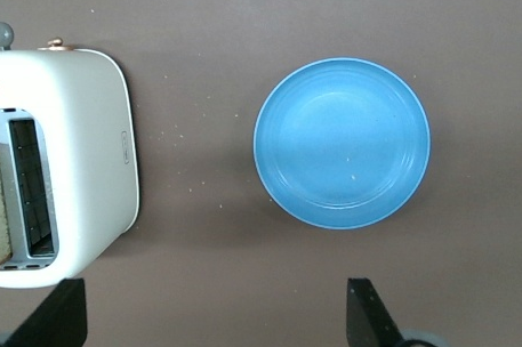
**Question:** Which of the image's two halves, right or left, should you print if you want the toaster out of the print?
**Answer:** right

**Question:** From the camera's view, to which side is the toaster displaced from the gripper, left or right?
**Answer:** left

